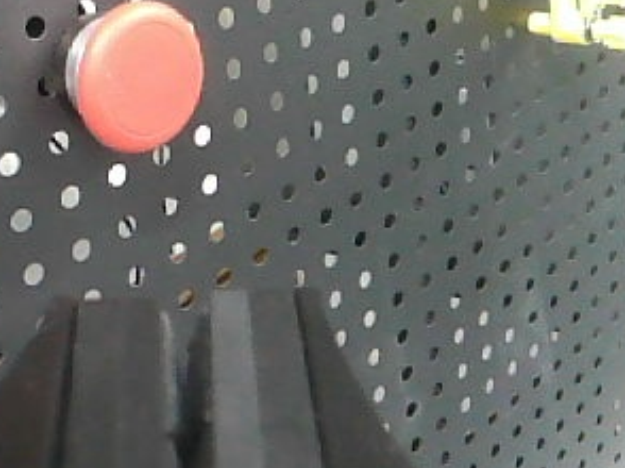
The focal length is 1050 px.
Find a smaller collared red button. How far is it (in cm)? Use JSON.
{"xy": [137, 75], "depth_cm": 25.5}
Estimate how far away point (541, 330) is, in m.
0.456
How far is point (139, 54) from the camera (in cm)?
25.4
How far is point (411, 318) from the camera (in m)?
0.397
